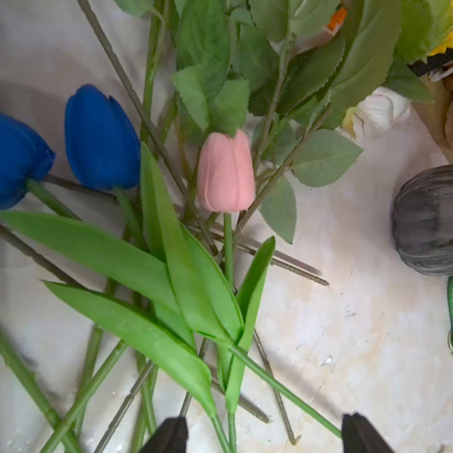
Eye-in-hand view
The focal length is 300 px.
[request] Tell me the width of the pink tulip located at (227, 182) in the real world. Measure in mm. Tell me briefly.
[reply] Probably around 31 mm.
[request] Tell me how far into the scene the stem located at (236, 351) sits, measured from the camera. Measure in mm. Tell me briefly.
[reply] Estimated at 180 mm.
